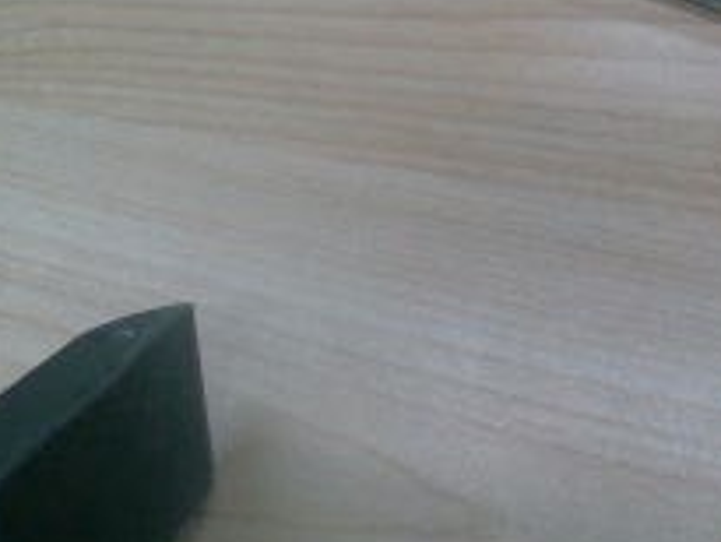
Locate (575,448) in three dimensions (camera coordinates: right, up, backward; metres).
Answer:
(0.028, -0.023, -0.095)

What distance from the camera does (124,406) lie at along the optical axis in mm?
72

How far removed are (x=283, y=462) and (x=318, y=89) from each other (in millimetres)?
62

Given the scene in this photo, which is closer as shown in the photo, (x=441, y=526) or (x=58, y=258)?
(x=441, y=526)

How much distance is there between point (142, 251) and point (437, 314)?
45mm

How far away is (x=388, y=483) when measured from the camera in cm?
9.8

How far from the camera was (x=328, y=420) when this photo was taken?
0.103m

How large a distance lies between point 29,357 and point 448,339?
58 millimetres

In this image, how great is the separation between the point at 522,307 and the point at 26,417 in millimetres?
63

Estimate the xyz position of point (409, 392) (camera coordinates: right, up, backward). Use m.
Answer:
(0.007, -0.016, -0.103)

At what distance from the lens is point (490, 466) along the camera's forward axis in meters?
0.096

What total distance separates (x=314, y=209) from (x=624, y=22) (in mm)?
63

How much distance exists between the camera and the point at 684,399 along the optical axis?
0.095m

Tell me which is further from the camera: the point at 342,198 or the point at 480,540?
the point at 342,198

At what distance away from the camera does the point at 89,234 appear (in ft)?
0.405

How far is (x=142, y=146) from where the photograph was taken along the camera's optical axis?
130 mm

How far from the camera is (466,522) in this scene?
0.307 feet

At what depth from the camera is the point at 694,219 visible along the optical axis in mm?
107

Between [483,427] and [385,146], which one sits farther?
[385,146]

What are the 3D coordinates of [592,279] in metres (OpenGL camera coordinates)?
(0.033, -0.001, -0.106)

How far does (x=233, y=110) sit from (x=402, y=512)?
0.071 m
